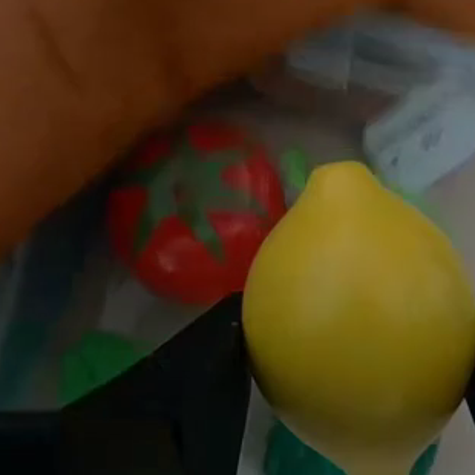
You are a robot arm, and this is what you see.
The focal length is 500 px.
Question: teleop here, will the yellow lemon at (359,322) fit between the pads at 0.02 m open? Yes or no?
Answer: No

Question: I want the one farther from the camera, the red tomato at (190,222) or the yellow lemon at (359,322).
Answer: The red tomato

